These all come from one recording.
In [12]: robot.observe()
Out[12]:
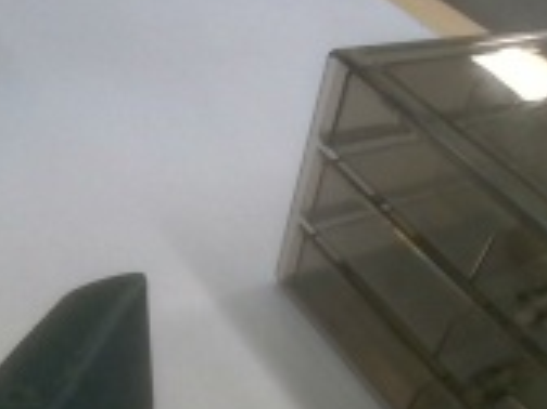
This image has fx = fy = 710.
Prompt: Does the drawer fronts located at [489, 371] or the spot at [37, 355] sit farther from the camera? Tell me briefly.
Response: The drawer fronts located at [489, 371], by depth.

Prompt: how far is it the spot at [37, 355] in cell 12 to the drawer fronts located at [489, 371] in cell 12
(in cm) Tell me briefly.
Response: Close to 16.2 cm.

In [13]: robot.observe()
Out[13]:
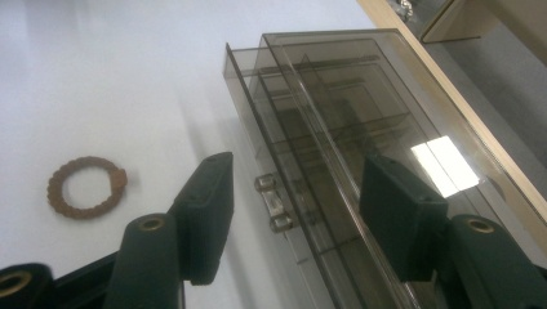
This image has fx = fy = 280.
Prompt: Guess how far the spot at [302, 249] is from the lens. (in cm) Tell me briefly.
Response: Somewhere near 16.1 cm.

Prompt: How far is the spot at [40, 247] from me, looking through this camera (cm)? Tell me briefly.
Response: I'd estimate 19.8 cm.

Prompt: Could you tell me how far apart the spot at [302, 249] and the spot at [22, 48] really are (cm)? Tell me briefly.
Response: roughly 32.4 cm

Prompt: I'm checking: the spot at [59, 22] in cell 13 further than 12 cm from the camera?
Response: yes

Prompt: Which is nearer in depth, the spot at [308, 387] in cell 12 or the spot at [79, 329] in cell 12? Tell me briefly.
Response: The nearer one is the spot at [79, 329] in cell 12.

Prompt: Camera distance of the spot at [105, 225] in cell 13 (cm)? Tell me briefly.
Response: Somewhere near 21.4 cm.

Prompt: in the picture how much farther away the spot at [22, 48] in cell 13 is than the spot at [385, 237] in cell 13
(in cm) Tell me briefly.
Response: Looks like 18.9 cm.

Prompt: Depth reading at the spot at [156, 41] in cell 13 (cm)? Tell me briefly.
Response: It's roughly 31.5 cm from the lens.

